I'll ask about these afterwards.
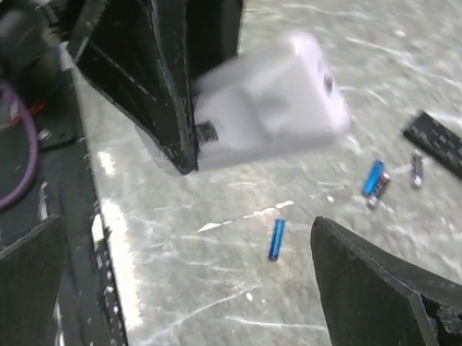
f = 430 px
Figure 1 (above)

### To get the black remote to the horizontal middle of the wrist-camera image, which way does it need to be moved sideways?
Left

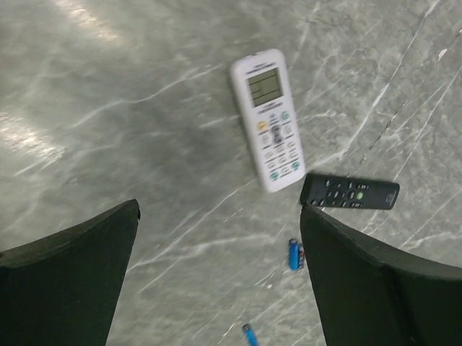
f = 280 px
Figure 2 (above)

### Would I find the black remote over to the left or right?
Right

